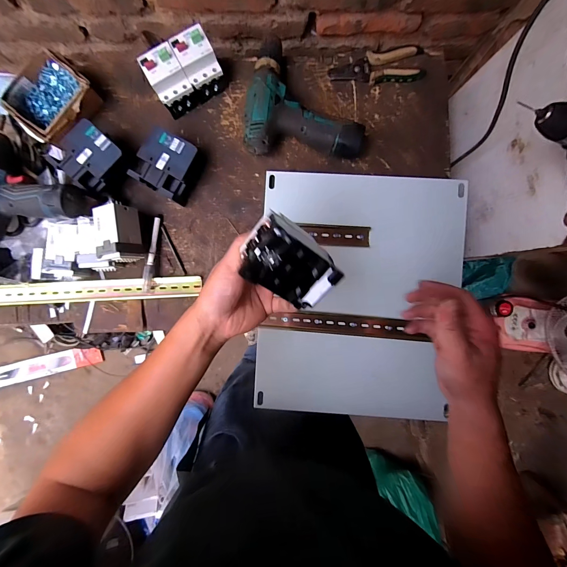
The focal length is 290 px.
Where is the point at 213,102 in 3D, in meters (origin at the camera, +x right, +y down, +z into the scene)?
(-0.124, -0.321, 0.513)

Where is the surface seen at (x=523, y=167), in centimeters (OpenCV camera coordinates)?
(38.8, -18.8, 46.6)

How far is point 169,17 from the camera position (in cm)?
60.1

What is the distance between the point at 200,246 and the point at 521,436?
168.4 cm

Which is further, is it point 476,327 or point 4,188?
point 4,188

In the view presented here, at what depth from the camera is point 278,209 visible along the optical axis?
0.502 m

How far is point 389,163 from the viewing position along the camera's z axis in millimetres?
505

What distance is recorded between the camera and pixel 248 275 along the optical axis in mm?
254

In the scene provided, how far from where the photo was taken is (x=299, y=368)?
1.698ft

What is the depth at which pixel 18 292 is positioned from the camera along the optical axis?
19.83 inches

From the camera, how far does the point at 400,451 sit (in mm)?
1331

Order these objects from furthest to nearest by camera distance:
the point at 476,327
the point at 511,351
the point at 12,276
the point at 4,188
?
the point at 511,351 → the point at 12,276 → the point at 4,188 → the point at 476,327

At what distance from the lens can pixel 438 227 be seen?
0.485m

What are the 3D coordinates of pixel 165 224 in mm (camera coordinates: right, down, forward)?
(-210, -106, 516)

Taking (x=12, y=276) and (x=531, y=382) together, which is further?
(x=531, y=382)

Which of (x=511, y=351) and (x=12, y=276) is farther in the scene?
(x=511, y=351)

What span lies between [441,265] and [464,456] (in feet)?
0.941

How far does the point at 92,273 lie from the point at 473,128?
31.14 inches

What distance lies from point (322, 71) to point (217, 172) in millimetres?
256

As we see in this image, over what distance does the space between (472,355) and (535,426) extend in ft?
5.006

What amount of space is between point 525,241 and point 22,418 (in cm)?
204.5

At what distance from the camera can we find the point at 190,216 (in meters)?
0.515

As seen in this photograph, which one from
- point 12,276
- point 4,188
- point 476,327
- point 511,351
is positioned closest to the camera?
point 476,327
